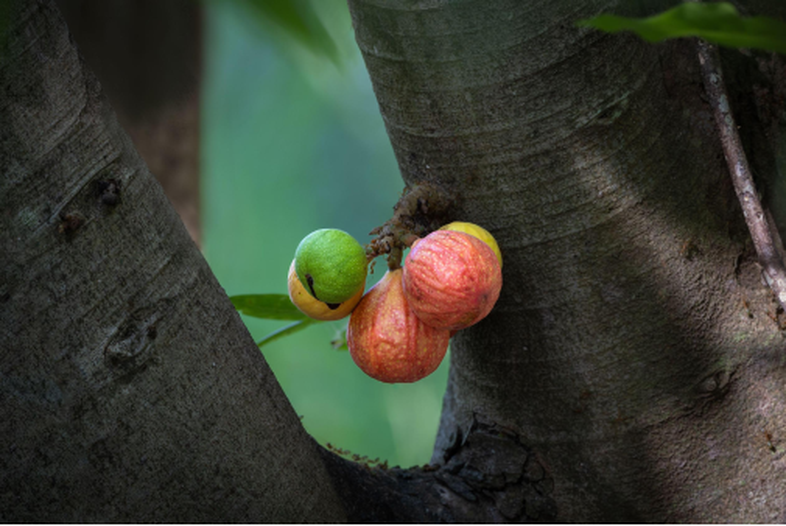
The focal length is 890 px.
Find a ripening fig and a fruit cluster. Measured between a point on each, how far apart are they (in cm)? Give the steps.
Ripening fig: at (393, 335), depth ≈ 27.6 cm
Fruit cluster: at (400, 296), depth ≈ 28.1 cm
Gap across the image ≈ 1.2 cm
Depth gap = 28.1 - 27.6 = 0.5 cm
Distance = √(gap across the image² + depth gap²) = √(1.2² + 0.5²) = 1.3 cm
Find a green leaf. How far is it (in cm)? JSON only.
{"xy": [266, 307], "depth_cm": 34.6}
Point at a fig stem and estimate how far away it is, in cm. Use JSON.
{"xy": [410, 221], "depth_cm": 29.0}
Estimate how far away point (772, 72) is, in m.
0.299
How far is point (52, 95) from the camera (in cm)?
23.9
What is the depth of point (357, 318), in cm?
28.7
